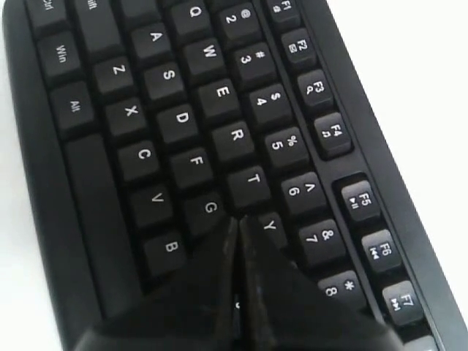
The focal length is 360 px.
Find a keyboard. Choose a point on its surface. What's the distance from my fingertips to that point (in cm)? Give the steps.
Where the fingertips would meet: at (238, 261), depth ≈ 12.0 cm
Keyboard: at (172, 116), depth ≈ 14.3 cm
Forward = object depth − fingertip depth = 14.3 − 12.0 = 2.3 cm
Right of the fingertips ≈ -2.6 cm
Down from the fingertips ≈ -5.1 cm
Straight-line distance = √(forward² + right² + down²) = √(2.3² + (-2.6)² + (-5.1)²) = 6.2 cm
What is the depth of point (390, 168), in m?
0.138
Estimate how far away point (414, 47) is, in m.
0.163
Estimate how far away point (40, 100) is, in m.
0.150
